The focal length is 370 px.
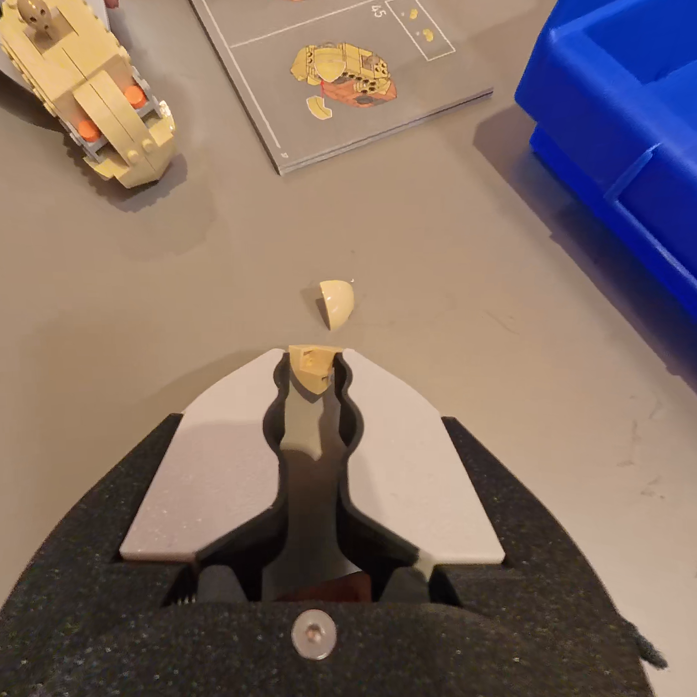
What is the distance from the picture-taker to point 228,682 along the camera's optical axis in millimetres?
40

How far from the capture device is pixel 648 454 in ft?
0.51

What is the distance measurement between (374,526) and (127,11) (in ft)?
1.09

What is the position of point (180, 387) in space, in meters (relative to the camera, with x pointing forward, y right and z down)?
(0.155, -0.075, 0.018)

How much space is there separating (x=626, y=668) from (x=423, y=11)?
0.31 meters

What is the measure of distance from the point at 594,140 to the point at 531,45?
0.12 meters

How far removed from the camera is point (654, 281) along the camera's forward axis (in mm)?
185

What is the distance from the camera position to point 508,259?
18.6 cm

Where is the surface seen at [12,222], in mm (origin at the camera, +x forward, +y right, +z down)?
(180, -174, -64)

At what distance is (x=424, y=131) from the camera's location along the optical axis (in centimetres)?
21.2

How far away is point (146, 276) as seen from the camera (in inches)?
6.82

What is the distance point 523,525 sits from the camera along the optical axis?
2.74 inches

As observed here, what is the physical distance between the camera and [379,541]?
6.6 centimetres

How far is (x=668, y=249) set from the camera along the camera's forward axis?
15.6 centimetres

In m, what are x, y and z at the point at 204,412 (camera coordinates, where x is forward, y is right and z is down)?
(0.090, -0.038, 0.017)

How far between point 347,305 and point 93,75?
5.21 inches

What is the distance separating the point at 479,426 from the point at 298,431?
0.07 metres
